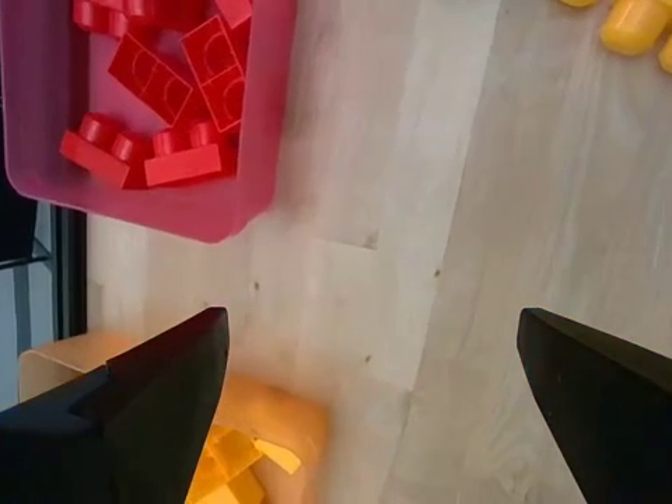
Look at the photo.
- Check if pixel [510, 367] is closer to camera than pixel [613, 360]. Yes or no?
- No
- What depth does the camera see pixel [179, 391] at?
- About 79mm
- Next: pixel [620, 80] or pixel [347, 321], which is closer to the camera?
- Pixel [620, 80]
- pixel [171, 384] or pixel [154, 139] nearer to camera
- Pixel [171, 384]
